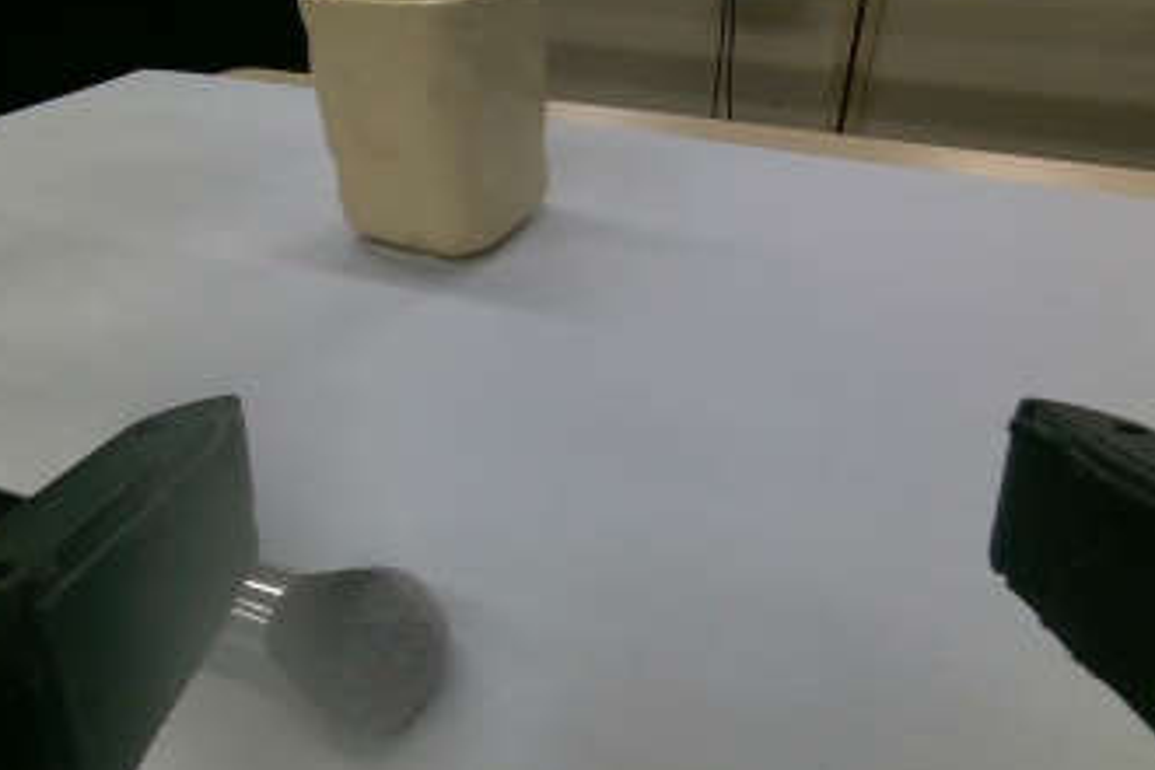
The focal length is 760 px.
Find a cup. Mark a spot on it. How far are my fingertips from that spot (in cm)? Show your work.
Where the fingertips would meet: pixel (611, 414), depth ≈ 11.2 cm
Cup: pixel (421, 29), depth ≈ 27.9 cm
Forward = object depth - fingertip depth = 27.9 - 11.2 = 16.7 cm
Right of the fingertips ≈ -5.6 cm
Down from the fingertips ≈ -13.1 cm
Total distance = sqrt(forward^2 + right^2 + down^2) = sqrt(16.7^2 + (-5.6)^2 + (-13.1)^2) = 22.0 cm
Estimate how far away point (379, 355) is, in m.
0.29
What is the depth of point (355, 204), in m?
0.34
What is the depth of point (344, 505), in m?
0.22
